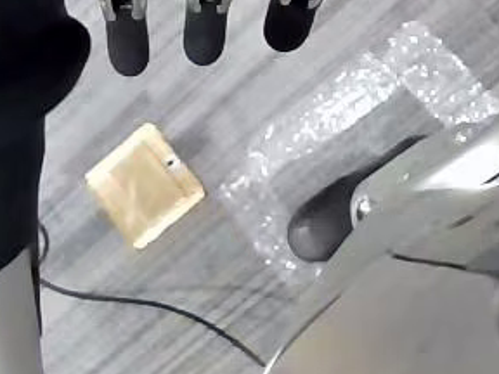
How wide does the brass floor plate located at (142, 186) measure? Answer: 10.9 cm
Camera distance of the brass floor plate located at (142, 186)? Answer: 61.4 cm
